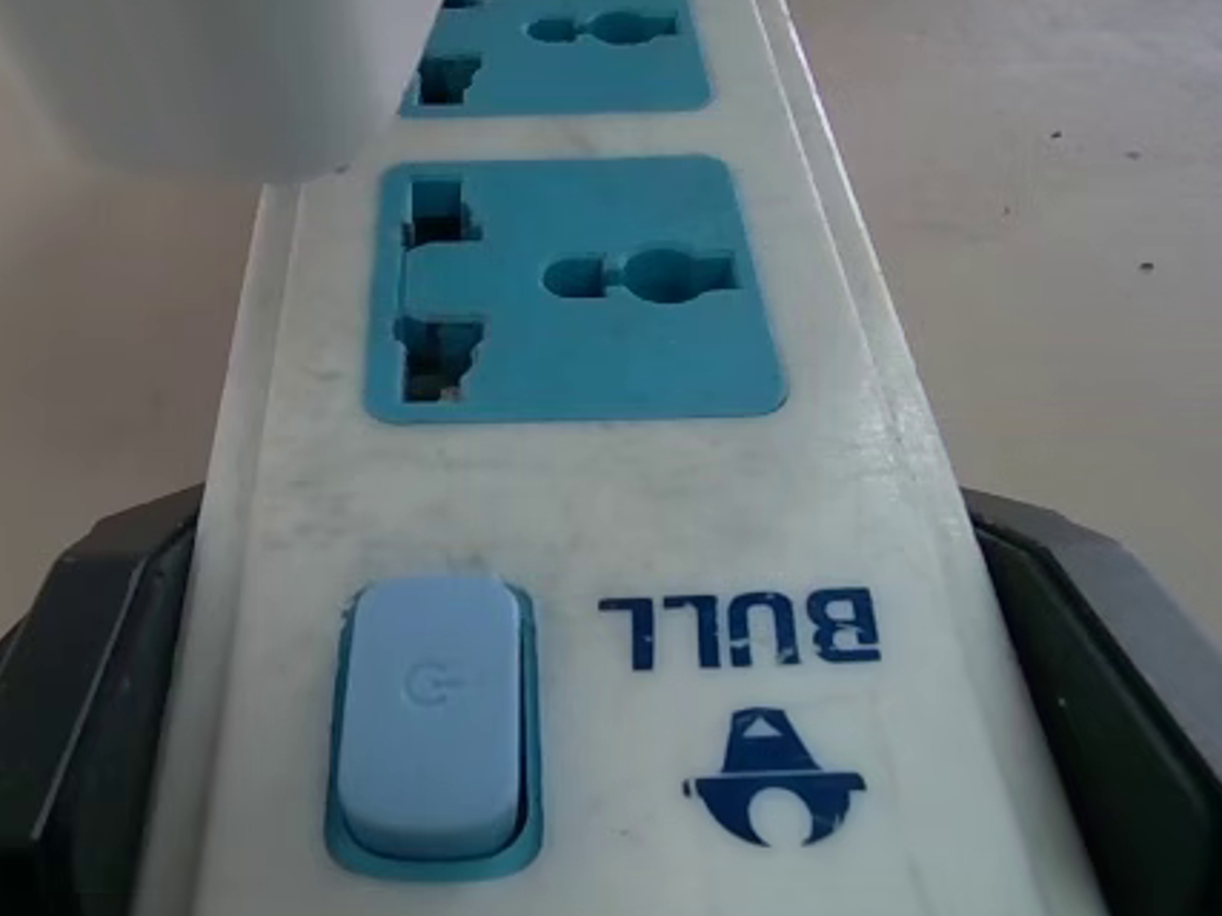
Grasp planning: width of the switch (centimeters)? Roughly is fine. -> roughly 1 cm
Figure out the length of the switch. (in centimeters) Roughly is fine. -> roughly 2 cm
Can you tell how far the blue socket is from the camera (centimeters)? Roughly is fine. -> roughly 10 cm
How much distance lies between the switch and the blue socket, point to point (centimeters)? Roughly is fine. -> roughly 5 cm
